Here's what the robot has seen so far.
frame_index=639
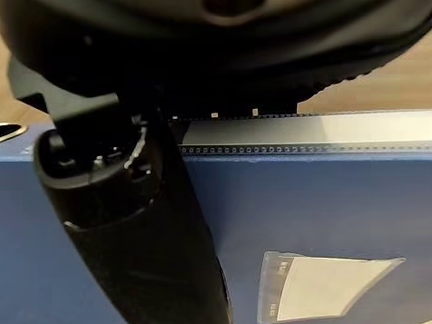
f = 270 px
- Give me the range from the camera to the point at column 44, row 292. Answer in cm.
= 11.0
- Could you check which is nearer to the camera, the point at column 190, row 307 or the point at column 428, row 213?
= point at column 190, row 307
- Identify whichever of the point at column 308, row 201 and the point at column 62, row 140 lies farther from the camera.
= point at column 308, row 201
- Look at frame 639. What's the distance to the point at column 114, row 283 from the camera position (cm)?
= 6.3
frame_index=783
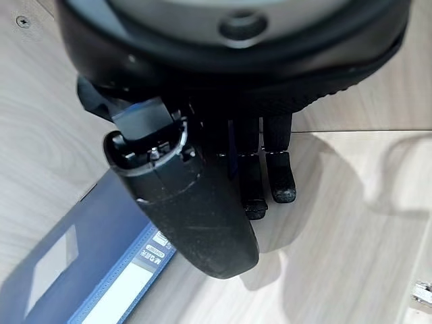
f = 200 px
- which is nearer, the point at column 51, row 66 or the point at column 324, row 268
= point at column 324, row 268
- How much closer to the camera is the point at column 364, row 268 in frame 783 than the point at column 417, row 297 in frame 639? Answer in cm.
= 3.3
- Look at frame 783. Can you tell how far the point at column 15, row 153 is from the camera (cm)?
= 27.7
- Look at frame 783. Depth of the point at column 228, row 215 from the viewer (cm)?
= 6.3
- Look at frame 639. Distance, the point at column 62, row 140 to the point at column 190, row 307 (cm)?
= 5.2
